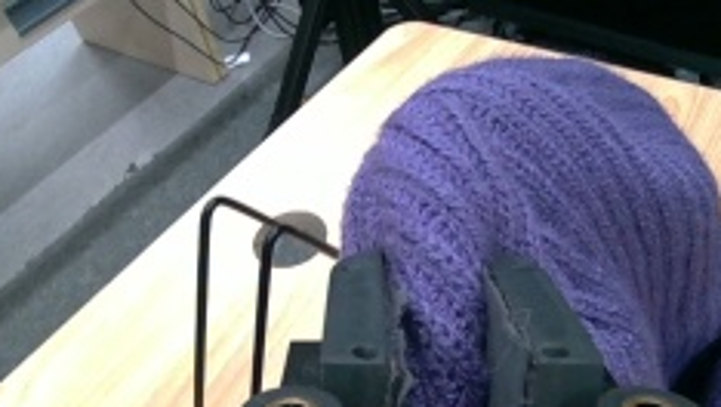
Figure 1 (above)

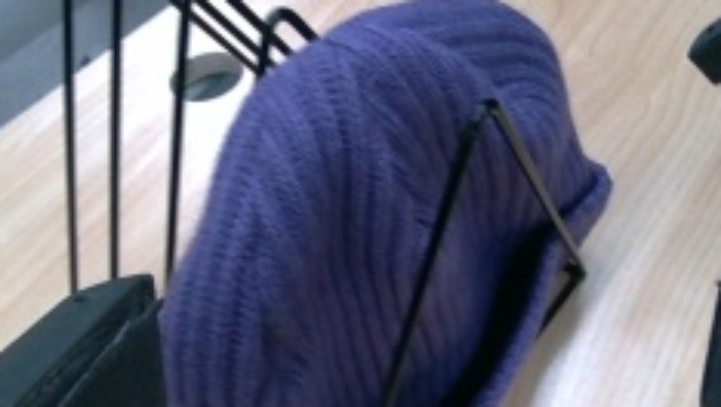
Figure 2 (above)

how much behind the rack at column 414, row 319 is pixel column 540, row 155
around 5.2 cm
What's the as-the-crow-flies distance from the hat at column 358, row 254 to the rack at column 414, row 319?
around 2.1 cm
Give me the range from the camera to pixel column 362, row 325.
around 18.2 cm
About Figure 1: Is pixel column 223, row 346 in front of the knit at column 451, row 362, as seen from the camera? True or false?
false
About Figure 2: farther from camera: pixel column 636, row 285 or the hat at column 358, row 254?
pixel column 636, row 285
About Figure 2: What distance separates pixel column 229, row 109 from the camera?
around 42.5 cm
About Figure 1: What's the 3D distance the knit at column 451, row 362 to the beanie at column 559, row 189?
around 5.2 cm
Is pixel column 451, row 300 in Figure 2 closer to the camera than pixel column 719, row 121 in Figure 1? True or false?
true
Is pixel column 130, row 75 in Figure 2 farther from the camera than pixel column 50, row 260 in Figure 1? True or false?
false
